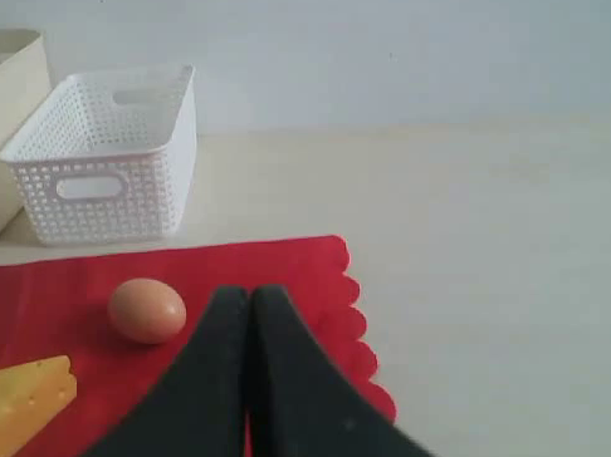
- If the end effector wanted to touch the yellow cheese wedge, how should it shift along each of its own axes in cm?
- 13.7 cm to the left, 18.0 cm down and 18.0 cm forward
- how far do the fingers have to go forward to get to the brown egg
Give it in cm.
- 24.8 cm
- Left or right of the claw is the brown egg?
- Left
